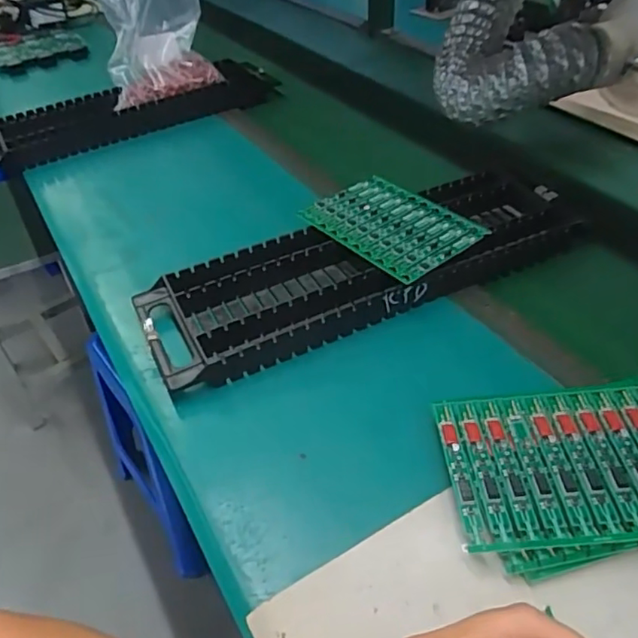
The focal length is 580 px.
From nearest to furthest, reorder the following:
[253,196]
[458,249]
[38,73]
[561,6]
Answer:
[458,249] < [253,196] < [561,6] < [38,73]

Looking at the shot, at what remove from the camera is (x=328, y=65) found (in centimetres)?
109.8

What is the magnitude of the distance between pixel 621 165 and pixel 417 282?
1.392ft

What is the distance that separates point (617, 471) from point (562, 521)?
0.056m

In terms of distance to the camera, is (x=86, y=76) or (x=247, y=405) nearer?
(x=247, y=405)

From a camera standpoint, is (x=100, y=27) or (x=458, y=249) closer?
(x=458, y=249)

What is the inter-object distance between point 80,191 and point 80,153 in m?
0.085

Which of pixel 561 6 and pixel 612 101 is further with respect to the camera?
pixel 561 6

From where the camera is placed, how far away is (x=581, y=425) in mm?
413

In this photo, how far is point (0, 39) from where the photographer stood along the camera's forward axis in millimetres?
1224

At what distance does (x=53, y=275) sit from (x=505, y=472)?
1714mm

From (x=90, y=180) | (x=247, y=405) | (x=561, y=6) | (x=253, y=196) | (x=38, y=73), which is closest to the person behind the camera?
(x=247, y=405)

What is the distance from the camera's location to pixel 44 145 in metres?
0.815

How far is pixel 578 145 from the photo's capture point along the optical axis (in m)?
0.767

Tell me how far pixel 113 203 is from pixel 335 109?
0.396m

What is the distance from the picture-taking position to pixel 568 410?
1.389 ft

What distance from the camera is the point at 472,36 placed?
746 mm

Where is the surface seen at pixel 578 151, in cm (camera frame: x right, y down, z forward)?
(33.9, -21.9, 75.5)

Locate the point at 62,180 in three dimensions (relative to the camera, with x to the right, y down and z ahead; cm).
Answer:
(-35.8, -19.3, 80.5)

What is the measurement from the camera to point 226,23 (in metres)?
1.346

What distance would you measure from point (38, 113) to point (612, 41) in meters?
0.801

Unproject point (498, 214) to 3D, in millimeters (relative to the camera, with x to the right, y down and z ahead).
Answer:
(206, -121, 663)

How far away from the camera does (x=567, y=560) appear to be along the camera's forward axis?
1.169 feet
